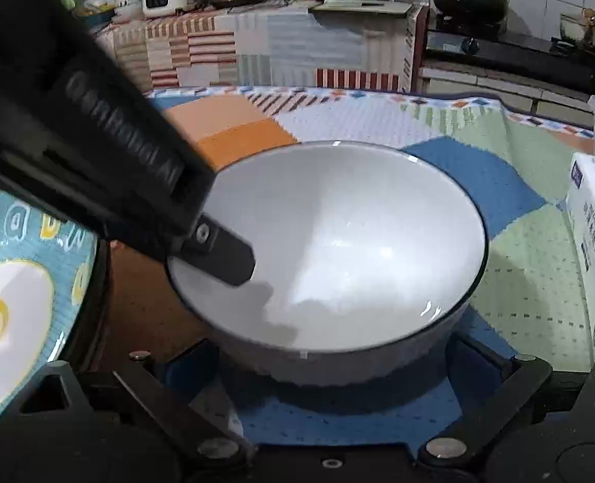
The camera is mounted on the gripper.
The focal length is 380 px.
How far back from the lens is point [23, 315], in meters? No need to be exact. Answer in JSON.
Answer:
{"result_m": 0.16}
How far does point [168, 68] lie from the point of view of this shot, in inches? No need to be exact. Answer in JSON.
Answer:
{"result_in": 49}
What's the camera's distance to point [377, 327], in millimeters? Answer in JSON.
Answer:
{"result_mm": 142}
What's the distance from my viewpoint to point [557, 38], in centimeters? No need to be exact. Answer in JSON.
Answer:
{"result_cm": 105}
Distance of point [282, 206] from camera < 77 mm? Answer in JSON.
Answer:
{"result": false}
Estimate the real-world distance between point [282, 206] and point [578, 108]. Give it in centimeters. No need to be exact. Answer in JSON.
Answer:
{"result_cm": 113}
